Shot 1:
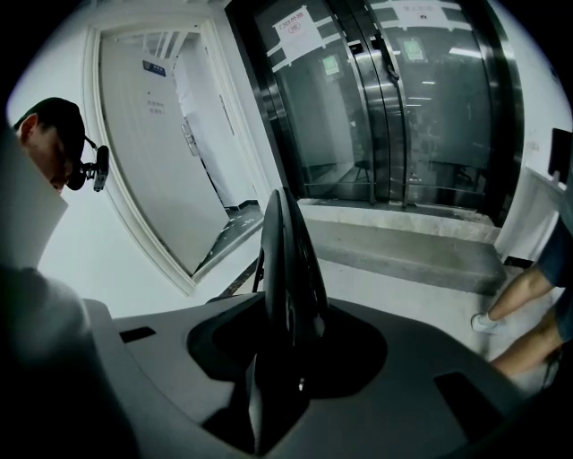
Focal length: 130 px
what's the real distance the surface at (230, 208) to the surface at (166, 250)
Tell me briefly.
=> They're about 127cm apart.
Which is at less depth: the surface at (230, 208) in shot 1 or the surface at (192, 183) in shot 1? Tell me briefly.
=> That's the surface at (192, 183) in shot 1.
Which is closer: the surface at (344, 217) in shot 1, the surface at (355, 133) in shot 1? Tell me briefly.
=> That would be the surface at (355, 133) in shot 1.
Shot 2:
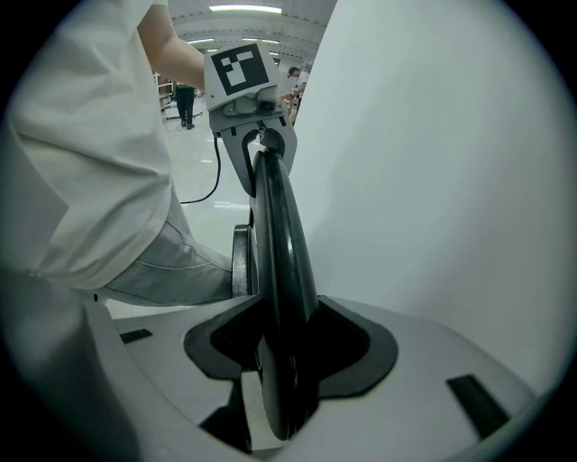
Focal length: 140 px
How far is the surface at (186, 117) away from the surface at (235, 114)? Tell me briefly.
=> I'd say 424cm.
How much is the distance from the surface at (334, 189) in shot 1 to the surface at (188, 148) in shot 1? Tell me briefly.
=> That's roughly 139cm.
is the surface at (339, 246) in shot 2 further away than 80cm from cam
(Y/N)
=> N.
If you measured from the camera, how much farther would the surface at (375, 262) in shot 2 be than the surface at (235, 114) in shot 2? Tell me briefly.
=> Something like 9cm.
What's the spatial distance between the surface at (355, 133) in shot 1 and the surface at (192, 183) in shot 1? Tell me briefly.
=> ~135cm
